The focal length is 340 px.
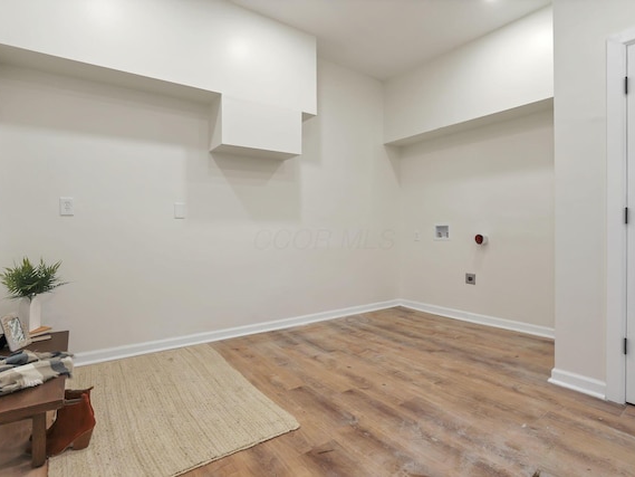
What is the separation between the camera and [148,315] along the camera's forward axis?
293cm

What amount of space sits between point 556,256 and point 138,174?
10.5 feet

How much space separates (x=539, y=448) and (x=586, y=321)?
94 centimetres

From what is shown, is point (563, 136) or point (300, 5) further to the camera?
point (300, 5)

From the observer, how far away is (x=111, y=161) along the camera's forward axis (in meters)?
2.76

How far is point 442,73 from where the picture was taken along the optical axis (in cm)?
381

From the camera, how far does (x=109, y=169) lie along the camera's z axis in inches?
108

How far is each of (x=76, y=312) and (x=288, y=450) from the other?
2058mm

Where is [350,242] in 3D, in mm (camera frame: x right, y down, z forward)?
(417, 55, 4223)

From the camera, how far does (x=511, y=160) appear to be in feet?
11.4

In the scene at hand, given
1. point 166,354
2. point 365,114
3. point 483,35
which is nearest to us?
point 166,354

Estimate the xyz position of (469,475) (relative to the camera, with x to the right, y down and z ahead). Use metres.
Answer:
(0.62, 0.97, 1.39)

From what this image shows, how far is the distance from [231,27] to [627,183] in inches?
123

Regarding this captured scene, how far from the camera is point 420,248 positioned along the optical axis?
4.39 meters

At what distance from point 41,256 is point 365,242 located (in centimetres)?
320

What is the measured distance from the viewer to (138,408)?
1.97 metres

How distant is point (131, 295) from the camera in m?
2.85

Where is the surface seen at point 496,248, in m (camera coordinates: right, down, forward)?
(1.91, 0.11, 3.62)

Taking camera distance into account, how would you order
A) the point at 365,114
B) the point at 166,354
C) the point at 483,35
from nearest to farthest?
the point at 166,354 → the point at 483,35 → the point at 365,114

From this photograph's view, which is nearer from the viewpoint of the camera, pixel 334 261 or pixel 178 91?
pixel 178 91

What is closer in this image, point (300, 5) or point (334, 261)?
point (300, 5)

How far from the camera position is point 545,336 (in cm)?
317

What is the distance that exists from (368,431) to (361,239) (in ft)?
9.13
